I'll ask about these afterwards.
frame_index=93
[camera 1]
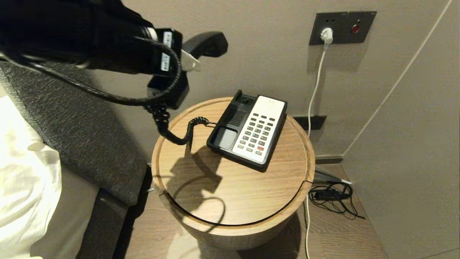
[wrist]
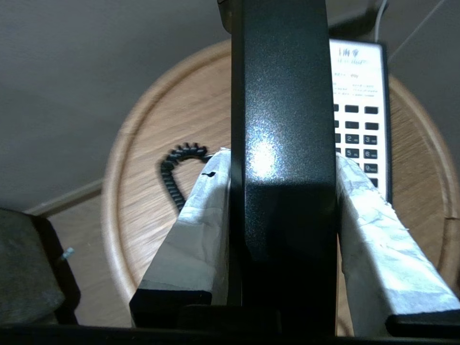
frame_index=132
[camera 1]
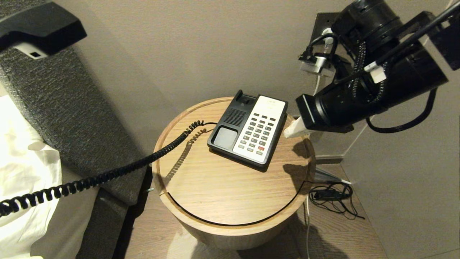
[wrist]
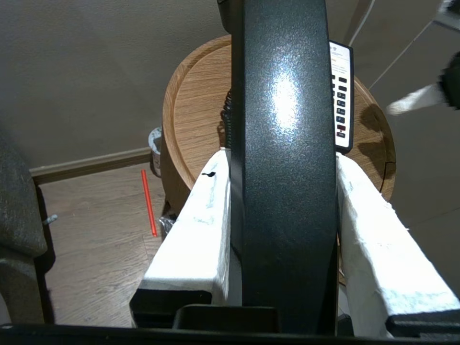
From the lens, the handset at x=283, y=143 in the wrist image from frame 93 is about ninety-four millimetres away.
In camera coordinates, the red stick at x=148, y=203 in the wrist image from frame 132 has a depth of one thousand sixty-four millimetres.
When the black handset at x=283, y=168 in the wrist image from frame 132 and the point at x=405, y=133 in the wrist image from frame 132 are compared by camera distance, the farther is the point at x=405, y=133 in the wrist image from frame 132.
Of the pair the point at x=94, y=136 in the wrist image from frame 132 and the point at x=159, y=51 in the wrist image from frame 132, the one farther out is the point at x=94, y=136 in the wrist image from frame 132.
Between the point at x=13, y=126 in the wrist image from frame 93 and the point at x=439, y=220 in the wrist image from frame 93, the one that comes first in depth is the point at x=439, y=220 in the wrist image from frame 93.
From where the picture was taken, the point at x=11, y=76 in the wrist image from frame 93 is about four hundred twenty-four millimetres away.
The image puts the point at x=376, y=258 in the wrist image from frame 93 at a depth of sixty-five millimetres.
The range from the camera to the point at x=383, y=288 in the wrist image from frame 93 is fifty-nine millimetres.
